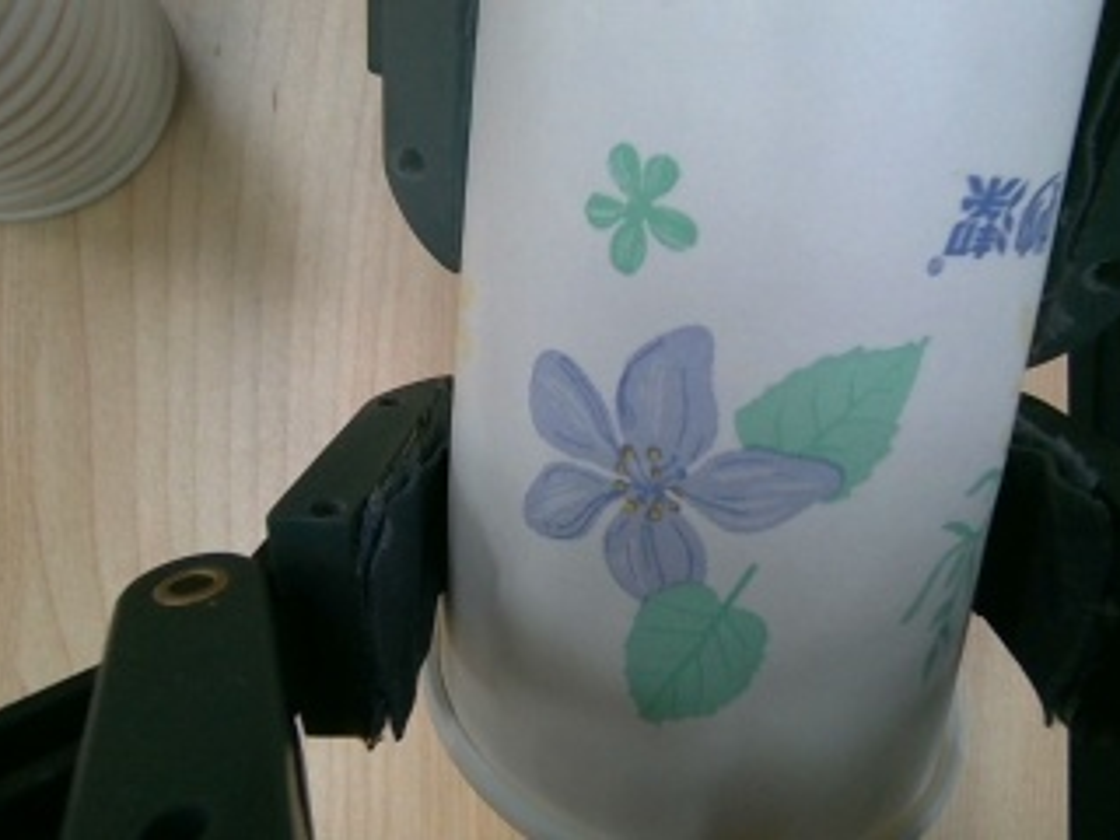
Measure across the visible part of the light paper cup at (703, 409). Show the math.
Actual span ≈ 5.2 cm
Opposite edges: (461, 391), (1005, 433)
Span in pixels = √((1005 − 461)² + (433 − 391)²) = 546 px
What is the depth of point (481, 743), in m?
0.084
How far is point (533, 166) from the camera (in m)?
0.062
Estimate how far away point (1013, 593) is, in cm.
8.5
